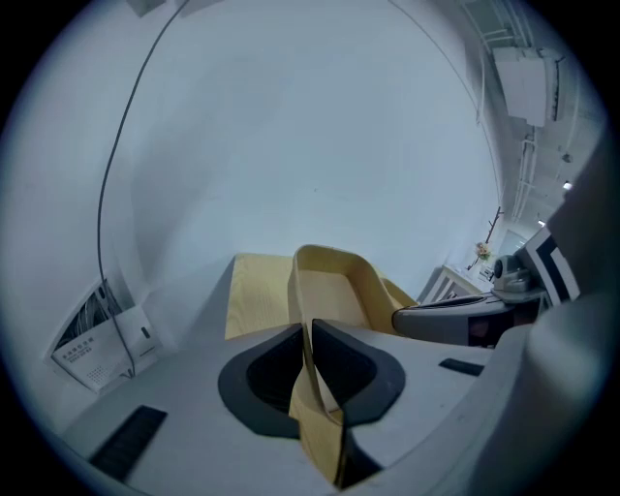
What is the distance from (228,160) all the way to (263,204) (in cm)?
15.9

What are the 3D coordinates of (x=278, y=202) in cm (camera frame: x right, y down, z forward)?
(-9.3, -13.8, 42.7)

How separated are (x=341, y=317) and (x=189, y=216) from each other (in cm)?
46.4

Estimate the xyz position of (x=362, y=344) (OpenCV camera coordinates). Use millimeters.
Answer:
(28, 51, 66)

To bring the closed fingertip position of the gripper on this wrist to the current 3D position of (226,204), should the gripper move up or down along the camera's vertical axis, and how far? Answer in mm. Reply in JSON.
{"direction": "up", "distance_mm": 178}

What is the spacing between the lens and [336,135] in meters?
0.382

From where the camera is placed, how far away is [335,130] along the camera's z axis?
37.3 cm

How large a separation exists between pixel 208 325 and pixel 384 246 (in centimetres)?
88.1

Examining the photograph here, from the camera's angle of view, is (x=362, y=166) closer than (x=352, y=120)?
No

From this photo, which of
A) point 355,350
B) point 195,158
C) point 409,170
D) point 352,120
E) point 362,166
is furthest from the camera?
point 409,170

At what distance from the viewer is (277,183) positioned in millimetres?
400

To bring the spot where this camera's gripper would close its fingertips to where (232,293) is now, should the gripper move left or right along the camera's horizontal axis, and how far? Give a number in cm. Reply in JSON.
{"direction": "left", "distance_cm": 17.9}

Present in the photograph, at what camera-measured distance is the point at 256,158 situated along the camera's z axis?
0.351 meters

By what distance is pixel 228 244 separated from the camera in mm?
426

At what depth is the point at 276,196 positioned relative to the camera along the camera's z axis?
1.365 feet

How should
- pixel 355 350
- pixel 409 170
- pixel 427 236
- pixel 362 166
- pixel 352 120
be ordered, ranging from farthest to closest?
pixel 427 236 → pixel 409 170 → pixel 362 166 → pixel 352 120 → pixel 355 350

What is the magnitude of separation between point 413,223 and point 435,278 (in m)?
0.790

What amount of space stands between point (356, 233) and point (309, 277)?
453 millimetres

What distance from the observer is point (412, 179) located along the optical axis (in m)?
0.542

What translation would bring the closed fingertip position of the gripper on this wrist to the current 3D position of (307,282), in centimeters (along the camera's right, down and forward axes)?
(-1.0, -1.3, 6.0)

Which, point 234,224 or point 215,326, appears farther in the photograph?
point 215,326

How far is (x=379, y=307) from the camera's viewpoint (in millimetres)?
158

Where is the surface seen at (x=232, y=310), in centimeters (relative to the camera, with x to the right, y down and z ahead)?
(-15.4, 12.5, 25.9)

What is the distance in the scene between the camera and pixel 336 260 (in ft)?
0.619

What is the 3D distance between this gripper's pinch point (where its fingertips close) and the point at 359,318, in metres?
0.081

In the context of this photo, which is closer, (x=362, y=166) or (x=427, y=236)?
(x=362, y=166)

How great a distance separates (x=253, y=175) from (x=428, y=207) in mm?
867
